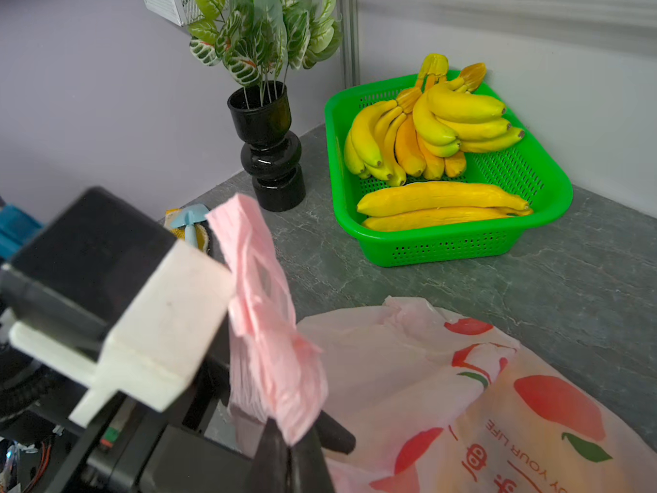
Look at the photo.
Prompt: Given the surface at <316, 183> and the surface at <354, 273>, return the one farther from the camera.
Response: surface at <316, 183>

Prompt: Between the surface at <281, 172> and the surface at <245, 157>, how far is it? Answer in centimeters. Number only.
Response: 6.2

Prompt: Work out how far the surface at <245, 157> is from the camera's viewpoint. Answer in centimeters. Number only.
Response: 50.9

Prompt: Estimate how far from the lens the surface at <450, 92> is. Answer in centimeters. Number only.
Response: 49.3

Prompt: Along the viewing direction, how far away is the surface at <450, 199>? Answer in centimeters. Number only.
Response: 45.7

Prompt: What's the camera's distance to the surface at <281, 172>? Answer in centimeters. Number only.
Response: 51.4

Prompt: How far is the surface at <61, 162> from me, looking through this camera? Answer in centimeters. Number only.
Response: 46.7

